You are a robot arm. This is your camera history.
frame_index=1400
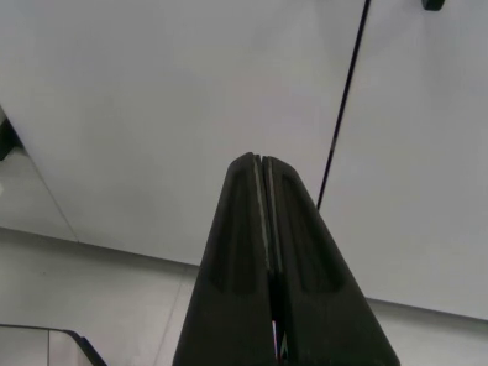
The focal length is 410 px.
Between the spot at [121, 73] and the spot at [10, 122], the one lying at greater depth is the spot at [10, 122].
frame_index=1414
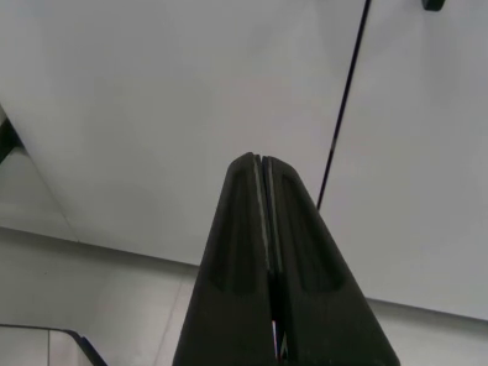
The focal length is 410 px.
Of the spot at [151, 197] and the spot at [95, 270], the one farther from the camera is the spot at [95, 270].
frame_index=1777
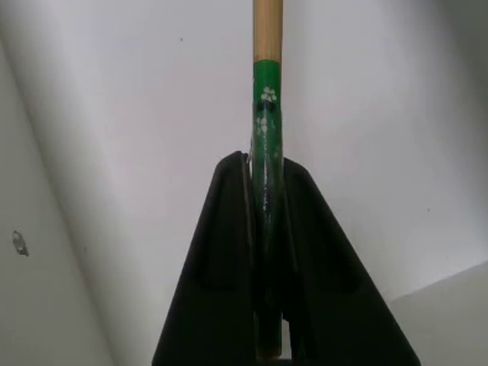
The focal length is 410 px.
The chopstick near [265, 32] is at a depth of 11.2 cm.
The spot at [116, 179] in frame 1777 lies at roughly 22.9 cm from the camera.
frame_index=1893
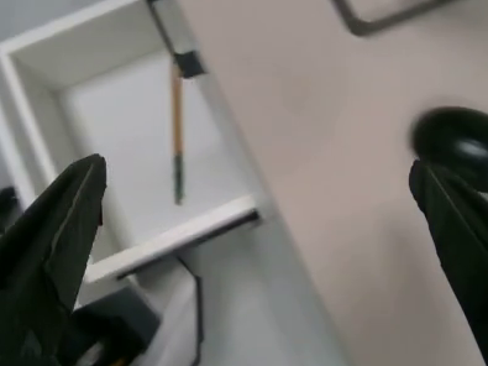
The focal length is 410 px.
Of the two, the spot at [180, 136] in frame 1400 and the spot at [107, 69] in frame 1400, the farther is the spot at [180, 136] in frame 1400.
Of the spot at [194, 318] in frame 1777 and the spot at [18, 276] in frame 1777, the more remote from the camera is the spot at [18, 276] in frame 1777.
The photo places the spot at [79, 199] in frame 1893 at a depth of 10.0 cm.
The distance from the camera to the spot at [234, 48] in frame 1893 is 23.9 cm.
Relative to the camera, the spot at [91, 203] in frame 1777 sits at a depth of 22.9 cm.
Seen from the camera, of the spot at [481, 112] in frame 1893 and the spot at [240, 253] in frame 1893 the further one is the spot at [240, 253] in frame 1893.
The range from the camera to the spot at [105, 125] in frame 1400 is 48.8 cm.
